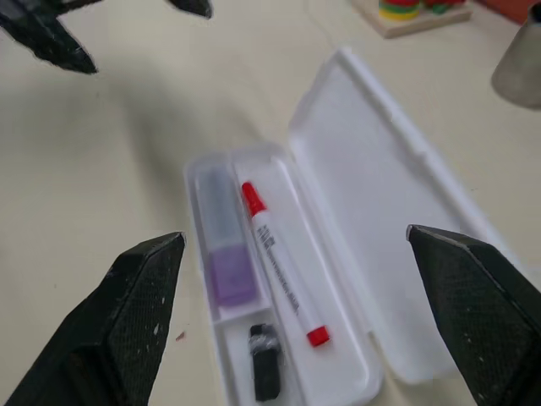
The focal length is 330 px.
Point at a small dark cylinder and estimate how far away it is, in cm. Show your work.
Position in the image: (265, 373)
Edges: (251, 363), (281, 360)
Apparent size = √((281 - 251)² + (363 - 360)²) = 30 px
True size ≈ 1.7 cm
Depth = focal length × true size / apparent size = 330 × 1.7 / 30 = 18.7 cm
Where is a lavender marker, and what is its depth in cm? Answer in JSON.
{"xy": [224, 246], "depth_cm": 22.5}
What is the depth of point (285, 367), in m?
0.196
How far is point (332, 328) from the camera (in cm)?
20.7
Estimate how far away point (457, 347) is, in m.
0.078
